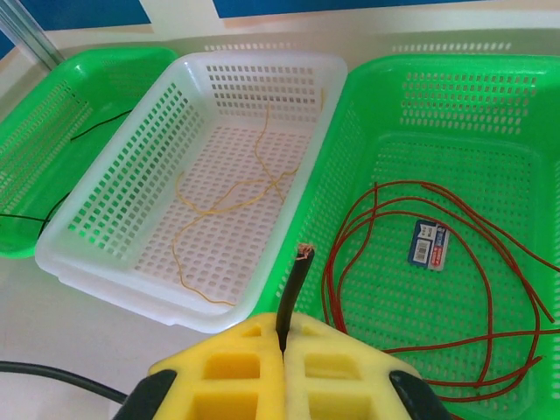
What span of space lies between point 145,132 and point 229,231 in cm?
17.6

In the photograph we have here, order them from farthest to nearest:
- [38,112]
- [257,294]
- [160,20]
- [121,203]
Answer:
[38,112] → [160,20] → [121,203] → [257,294]

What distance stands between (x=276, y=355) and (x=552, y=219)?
379 mm

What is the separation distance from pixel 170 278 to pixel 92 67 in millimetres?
435

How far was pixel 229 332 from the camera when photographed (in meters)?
0.08

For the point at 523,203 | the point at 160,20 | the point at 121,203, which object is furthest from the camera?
the point at 160,20

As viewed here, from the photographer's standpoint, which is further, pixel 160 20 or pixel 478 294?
pixel 160 20

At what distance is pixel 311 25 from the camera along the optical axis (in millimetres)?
457

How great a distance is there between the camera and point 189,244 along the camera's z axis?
439 mm

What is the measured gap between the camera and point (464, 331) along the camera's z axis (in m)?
0.31

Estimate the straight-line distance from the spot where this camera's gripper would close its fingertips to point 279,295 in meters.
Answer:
0.21

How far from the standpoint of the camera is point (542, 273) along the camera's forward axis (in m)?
0.32

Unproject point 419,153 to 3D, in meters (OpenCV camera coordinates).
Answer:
(0.177, -0.071, 0.429)

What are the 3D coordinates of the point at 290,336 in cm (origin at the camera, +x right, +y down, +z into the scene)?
(0.3, 2.9, 7.8)

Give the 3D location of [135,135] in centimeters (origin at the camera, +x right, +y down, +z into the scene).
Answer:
(-18.6, -9.7, 44.5)

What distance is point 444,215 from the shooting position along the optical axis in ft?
1.24

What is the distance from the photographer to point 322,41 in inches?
18.56

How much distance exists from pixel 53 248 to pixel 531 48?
22.85 inches

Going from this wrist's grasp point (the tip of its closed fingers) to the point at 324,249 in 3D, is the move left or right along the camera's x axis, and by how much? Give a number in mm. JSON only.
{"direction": "right", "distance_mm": 48}

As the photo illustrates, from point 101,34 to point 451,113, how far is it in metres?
0.57

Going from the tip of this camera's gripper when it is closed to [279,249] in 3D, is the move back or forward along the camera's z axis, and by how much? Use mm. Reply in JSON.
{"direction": "forward", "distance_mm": 200}

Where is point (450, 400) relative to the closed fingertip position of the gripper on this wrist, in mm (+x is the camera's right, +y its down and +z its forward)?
(143, 127, 193)

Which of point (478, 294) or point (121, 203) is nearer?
point (478, 294)

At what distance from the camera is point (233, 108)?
20.81 inches

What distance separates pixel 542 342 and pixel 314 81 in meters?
0.36

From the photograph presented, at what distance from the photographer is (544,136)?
372 mm

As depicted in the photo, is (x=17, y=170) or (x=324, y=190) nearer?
(x=324, y=190)
